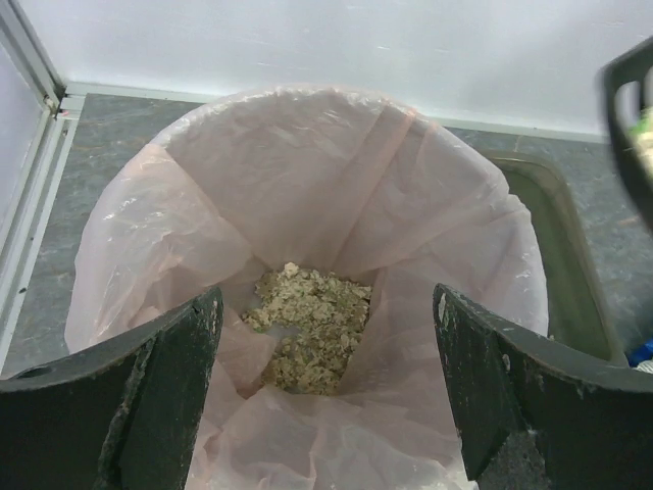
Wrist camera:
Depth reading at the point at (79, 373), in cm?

7.4 cm

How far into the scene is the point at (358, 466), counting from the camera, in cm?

17.7 cm

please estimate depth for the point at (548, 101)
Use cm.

65.9 cm

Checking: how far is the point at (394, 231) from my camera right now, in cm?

33.6 cm

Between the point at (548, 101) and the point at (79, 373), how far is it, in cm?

76.0 cm

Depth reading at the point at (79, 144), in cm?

52.1 cm

